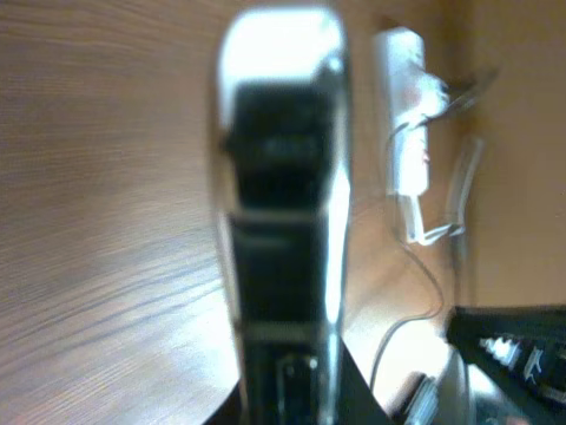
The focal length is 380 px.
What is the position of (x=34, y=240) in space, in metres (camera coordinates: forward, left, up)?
(0.202, 0.125, -0.014)

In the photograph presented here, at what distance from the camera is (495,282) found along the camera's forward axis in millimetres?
843

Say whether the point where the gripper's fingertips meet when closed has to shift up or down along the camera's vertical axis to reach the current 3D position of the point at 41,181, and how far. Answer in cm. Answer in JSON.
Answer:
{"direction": "up", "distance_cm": 5.0}

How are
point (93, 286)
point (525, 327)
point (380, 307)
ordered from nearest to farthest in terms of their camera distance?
point (525, 327)
point (93, 286)
point (380, 307)

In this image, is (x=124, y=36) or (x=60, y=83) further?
(x=124, y=36)

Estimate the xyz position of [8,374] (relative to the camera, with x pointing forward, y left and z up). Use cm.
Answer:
(19.6, 13.4, -8.0)

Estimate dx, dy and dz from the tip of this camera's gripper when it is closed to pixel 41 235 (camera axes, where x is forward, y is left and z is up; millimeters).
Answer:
(109, 129, 22)

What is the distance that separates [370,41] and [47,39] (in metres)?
0.350

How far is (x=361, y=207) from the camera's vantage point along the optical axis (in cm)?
44.7

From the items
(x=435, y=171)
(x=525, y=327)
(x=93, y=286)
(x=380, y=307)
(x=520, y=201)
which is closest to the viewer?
(x=525, y=327)

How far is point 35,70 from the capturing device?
199mm

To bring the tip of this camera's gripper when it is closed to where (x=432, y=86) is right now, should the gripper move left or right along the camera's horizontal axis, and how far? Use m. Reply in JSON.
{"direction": "right", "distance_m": 0.172}

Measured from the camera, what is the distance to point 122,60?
23.0 centimetres

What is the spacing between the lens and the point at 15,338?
197 mm

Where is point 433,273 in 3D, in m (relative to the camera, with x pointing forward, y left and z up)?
(0.639, -0.258, -0.104)

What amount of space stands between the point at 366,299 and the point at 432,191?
0.829 ft

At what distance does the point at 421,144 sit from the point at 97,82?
1.353ft

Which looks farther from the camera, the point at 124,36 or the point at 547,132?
the point at 547,132

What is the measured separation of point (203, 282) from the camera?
0.922 feet

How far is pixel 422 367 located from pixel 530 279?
1.189ft

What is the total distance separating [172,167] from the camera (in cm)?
25.8

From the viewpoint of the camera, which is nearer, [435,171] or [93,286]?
[93,286]

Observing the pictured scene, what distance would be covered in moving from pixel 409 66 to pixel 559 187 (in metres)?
0.486

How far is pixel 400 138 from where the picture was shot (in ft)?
1.621

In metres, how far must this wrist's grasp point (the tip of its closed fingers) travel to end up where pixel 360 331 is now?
0.389

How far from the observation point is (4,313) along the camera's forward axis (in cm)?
19.4

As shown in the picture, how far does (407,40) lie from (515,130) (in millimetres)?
440
